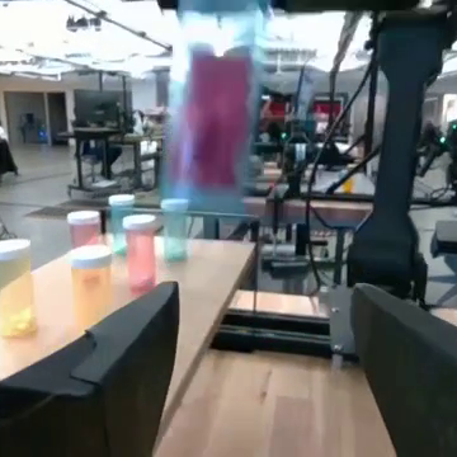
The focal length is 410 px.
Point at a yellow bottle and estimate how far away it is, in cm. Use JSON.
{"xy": [13, 288], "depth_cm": 26.7}
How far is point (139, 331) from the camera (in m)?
0.07
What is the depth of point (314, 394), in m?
0.44
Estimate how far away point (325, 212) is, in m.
1.45
